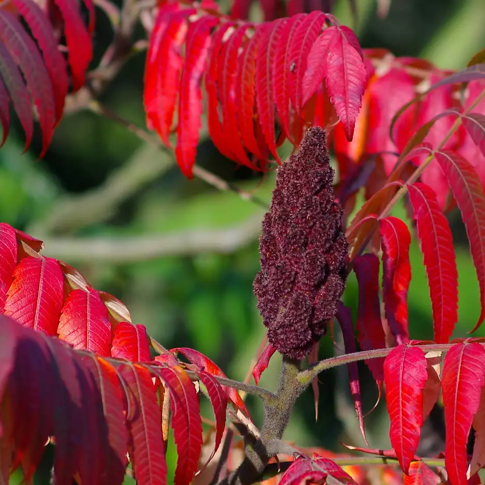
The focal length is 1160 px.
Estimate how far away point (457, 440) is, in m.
0.65
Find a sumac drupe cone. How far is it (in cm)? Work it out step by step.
Position in the image: (302, 251)
Opposite edges: (292, 358), (312, 127)
Apparent span = sqrt((312 - 292)^2 + (358 - 127)^2) = 232 px
Actual span: about 14.0 cm
Distance from the camera = focal length * actual span / apparent span = 1160 * 14.0 / 232 = 70.0 cm
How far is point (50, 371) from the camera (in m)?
0.57
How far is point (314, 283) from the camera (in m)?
0.70
